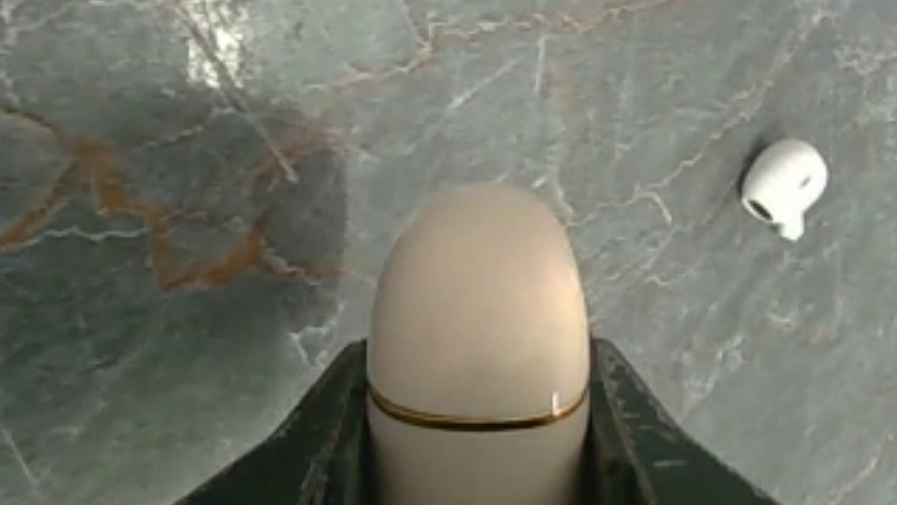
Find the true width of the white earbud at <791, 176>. Best guess: 16 millimetres.
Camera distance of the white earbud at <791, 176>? Its depth is about 230 millimetres.
